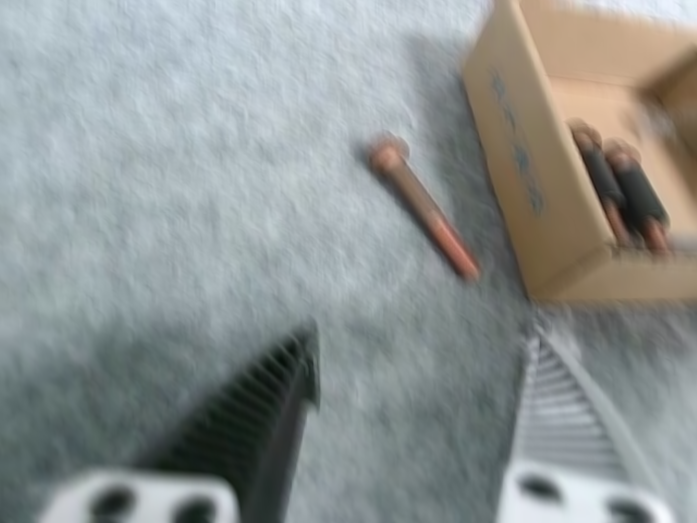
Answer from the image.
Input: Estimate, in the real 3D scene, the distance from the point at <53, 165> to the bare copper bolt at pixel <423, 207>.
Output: It's about 16.0 cm.
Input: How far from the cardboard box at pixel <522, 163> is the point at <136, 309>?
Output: Roughly 18.0 cm in a straight line.
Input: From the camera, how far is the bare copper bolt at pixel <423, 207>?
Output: It's roughly 22.9 cm from the lens.
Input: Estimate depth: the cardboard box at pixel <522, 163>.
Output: Approximately 23.3 cm.
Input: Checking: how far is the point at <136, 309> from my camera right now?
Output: 18.0 cm.
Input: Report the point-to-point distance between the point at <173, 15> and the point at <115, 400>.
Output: It comes to 21.6 cm.
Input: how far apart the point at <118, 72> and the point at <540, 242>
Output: ~21.7 cm
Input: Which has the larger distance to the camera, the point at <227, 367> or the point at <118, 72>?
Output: The point at <118, 72> sits farther back.
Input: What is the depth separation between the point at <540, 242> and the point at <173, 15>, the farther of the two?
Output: About 6.1 cm further away.
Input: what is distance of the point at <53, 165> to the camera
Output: 20.6 cm, roughly.
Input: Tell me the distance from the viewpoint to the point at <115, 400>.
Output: 16.2 cm.
